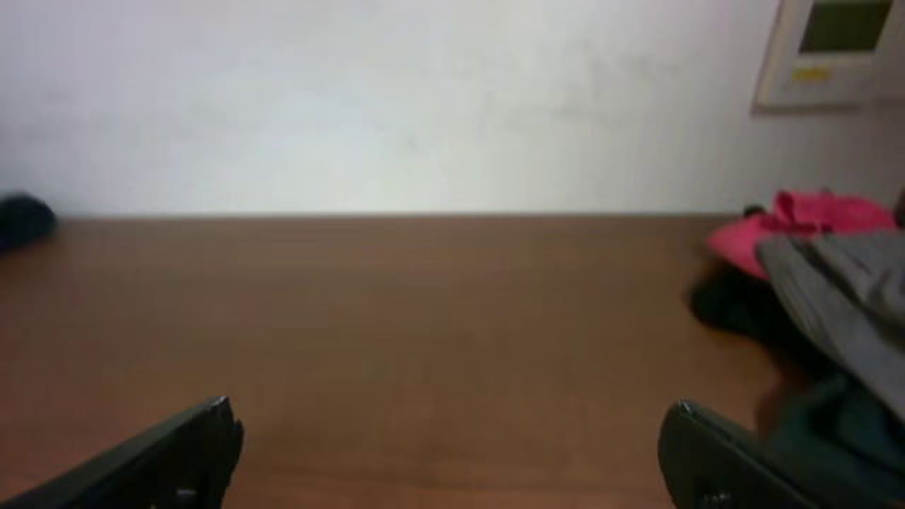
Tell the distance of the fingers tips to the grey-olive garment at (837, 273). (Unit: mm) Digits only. 384
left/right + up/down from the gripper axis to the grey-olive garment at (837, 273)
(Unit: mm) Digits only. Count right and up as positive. [292, -85]
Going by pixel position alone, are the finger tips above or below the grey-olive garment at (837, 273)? below
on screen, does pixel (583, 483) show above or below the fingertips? below
